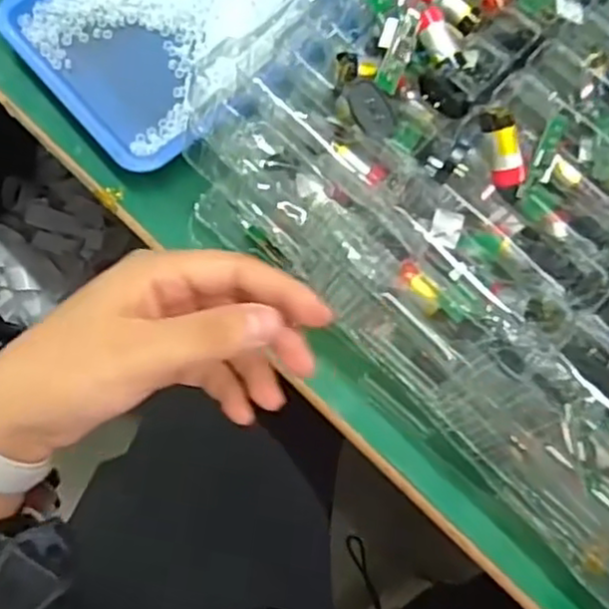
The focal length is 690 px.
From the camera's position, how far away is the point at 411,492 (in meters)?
0.441

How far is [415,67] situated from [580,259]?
0.134 m

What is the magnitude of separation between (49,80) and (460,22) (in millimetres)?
268

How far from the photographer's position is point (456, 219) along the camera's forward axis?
15.33 inches

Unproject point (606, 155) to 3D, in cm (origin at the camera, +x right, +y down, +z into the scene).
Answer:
(16.6, -8.5, 42.0)

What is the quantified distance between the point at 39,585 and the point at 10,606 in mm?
20

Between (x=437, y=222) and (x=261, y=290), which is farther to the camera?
(x=437, y=222)

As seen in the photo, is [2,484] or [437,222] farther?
[437,222]

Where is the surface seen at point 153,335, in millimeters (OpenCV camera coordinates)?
(-61, 12, 276)

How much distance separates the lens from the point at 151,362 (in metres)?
0.274

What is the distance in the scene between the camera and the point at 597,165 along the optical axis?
420 mm

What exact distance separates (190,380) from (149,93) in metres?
0.241

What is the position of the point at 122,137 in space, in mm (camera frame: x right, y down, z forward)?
(-126, -116, 460)

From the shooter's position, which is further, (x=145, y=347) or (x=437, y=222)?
(x=437, y=222)

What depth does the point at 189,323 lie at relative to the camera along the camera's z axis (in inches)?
11.08

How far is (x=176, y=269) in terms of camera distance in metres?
0.296

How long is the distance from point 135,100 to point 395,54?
0.196 metres

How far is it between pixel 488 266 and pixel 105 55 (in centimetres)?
30.4

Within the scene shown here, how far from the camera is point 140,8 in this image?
1.584 feet

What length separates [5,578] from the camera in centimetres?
30.0

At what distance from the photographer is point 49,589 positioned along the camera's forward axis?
0.981 ft
